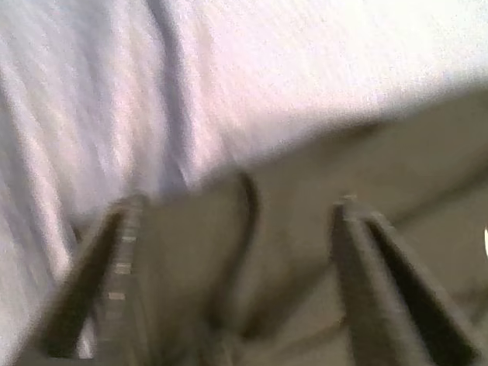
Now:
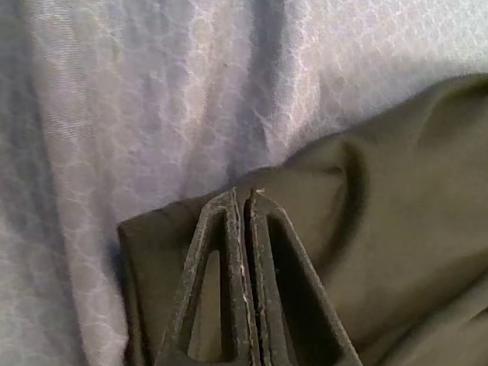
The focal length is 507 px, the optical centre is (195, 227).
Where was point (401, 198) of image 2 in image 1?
[308, 209]
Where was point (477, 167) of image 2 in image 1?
[378, 180]
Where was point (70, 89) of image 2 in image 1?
[39, 155]
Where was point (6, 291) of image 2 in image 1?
[15, 289]
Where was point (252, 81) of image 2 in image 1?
[169, 139]
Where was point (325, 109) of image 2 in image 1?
[233, 153]
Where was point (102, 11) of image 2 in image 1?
[59, 110]
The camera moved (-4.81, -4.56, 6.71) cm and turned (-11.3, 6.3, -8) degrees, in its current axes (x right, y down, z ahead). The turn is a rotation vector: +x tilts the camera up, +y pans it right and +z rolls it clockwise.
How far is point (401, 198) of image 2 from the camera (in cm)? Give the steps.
In image 1: (308, 209)
Lens distortion: small
Corrected for the turn = (308, 209) rotated by (11.3, -6.3, 8) degrees = (261, 121)
Disparity in x = 261 - 401 = -140 px
Pixels from centre = 261 - 195 = 66 px
Depth = (focal length * move right - pixels from centre * move ahead) / disparity = (507 * (-4.81) - 66 * 6.71) / (-140) = (-2438.67 - 442.86) / (-140) = -2881.53 / (-140) = 20.6 cm
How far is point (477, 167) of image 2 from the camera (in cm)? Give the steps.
In image 1: (378, 180)
Lens distortion: small
Corrected for the turn = (378, 180) rotated by (11.3, -6.3, 8) degrees = (334, 102)
Disparity in x = 334 - 477 = -143 px
Pixels from centre = 334 - 195 = 139 px
Depth = (focal length * move right - pixels from centre * move ahead) / disparity = (507 * (-4.81) - 139 * 6.71) / (-143) = (-2438.67 - 932.69) / (-143) = -3371.36 / (-143) = 23.6 cm
